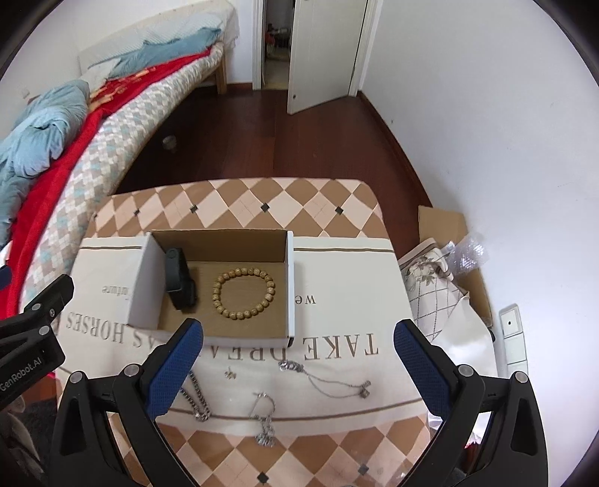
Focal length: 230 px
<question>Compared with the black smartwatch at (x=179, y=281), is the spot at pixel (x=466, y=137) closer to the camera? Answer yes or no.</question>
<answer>no</answer>
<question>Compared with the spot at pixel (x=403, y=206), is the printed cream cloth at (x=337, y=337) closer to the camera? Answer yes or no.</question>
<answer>yes</answer>
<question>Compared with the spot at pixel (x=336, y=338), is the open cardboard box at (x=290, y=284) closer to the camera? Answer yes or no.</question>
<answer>yes</answer>
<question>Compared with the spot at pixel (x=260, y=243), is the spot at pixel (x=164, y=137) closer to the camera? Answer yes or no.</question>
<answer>no</answer>
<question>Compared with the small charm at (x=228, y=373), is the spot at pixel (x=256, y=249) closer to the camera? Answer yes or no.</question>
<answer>no</answer>
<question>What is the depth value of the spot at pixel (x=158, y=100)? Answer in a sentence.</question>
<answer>From the viewpoint of this photo, the spot at pixel (x=158, y=100) is 62.2 cm away.</answer>
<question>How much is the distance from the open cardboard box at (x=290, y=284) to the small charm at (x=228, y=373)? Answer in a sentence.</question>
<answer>The estimated distance from the small charm at (x=228, y=373) to the open cardboard box at (x=290, y=284) is 13.3 cm.</answer>
